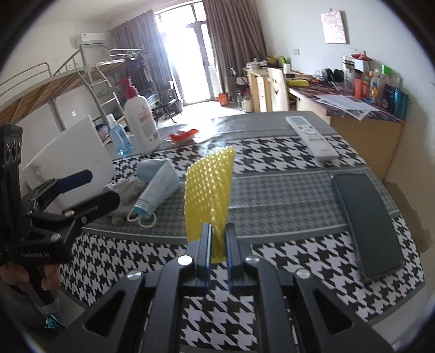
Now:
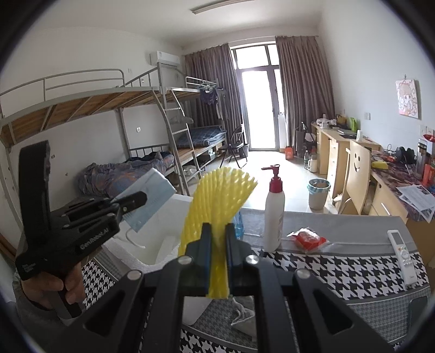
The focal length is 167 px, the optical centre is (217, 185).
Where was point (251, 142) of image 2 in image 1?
[184, 97]
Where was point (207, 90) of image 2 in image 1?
[132, 57]
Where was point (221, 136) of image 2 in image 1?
[153, 98]
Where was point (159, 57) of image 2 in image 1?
[83, 39]
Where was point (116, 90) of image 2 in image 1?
[45, 82]
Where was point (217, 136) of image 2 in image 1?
[150, 99]
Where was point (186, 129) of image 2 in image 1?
[114, 98]
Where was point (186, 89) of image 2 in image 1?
[112, 61]
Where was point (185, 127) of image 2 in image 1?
[113, 96]
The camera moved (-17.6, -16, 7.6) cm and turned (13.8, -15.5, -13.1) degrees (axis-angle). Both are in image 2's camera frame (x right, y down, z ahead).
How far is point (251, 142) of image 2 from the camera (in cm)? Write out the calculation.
Match in image 1: (184, 97)
Lens distortion: too large to triangulate
Depth by eye ≈ 391.7 cm
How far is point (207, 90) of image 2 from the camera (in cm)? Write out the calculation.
Match in image 1: (132, 57)
Lens distortion: too large to triangulate
Depth by eye ≈ 269.0 cm
